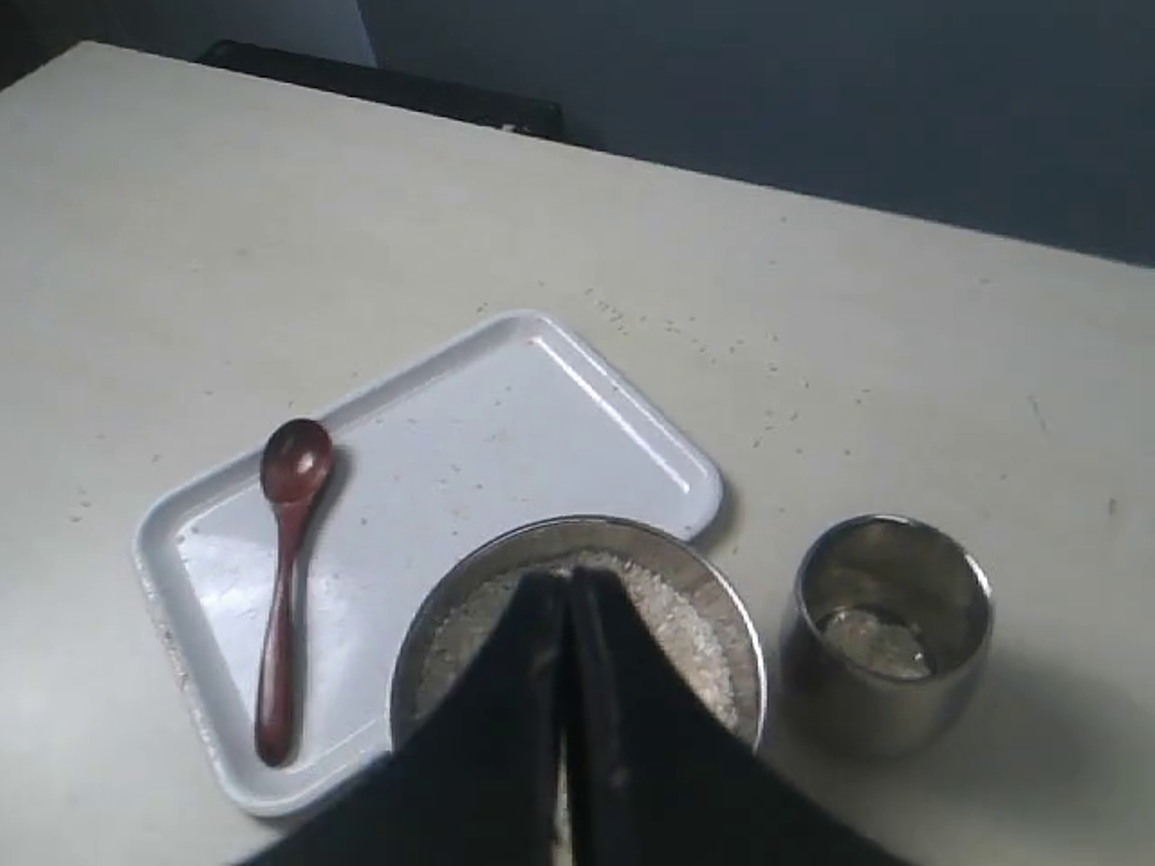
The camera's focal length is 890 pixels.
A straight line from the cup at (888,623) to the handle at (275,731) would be 0.265 meters long.
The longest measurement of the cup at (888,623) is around 0.096 meters.
